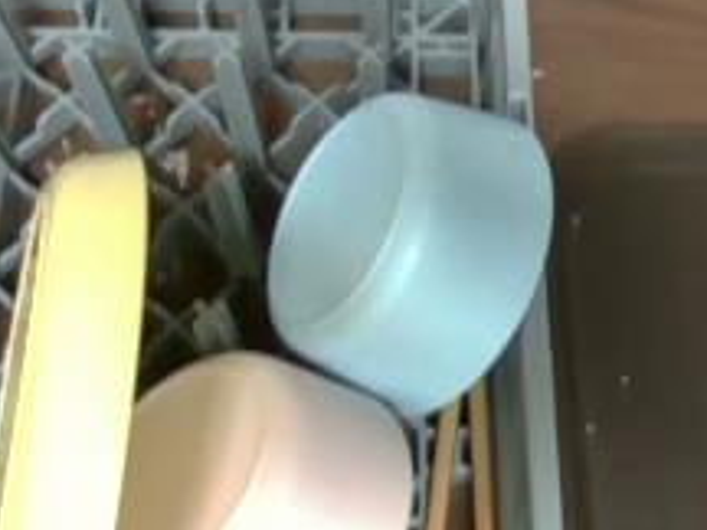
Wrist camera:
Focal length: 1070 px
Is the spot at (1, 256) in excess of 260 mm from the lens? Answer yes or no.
Yes.
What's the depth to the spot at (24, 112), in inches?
20.0 in.
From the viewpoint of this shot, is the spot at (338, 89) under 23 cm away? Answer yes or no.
No.
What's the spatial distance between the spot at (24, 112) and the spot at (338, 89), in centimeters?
13.6 cm.
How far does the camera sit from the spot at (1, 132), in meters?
0.487 m.
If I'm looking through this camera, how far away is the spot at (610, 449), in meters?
0.426 m.
